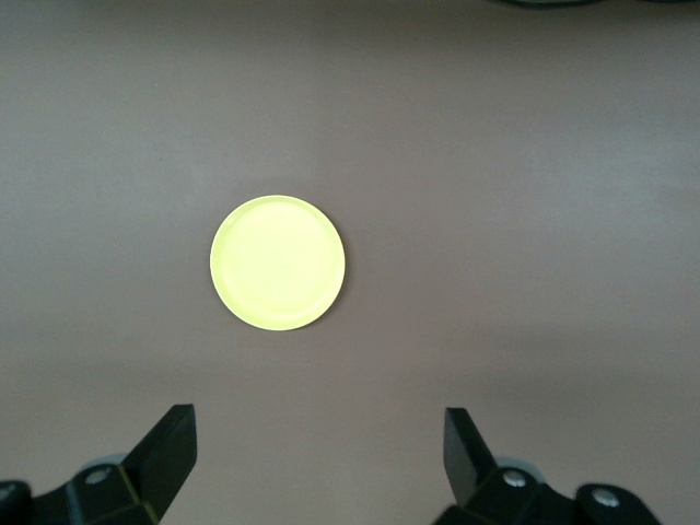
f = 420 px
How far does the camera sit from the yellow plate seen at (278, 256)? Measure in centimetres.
59.0cm
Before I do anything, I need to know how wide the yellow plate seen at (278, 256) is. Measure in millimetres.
186mm
